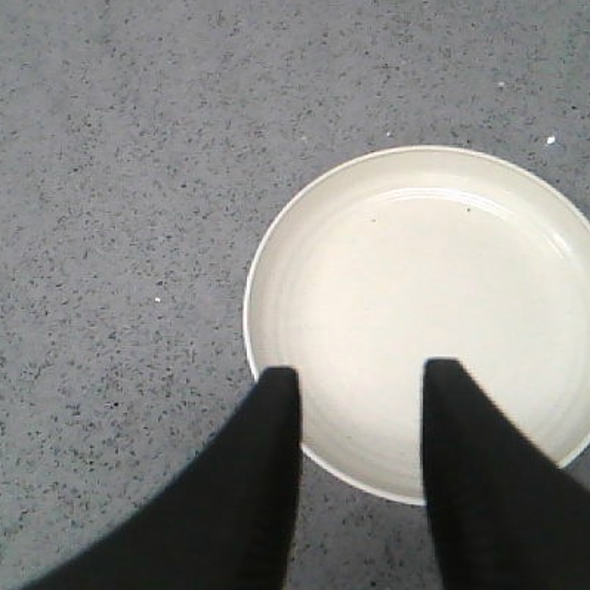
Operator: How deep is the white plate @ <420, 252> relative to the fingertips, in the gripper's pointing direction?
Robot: 10.7 in
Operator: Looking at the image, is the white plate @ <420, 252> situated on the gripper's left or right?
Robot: right
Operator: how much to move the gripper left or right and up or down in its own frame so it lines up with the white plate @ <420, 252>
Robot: right: 1.5 in, down: 3.6 in
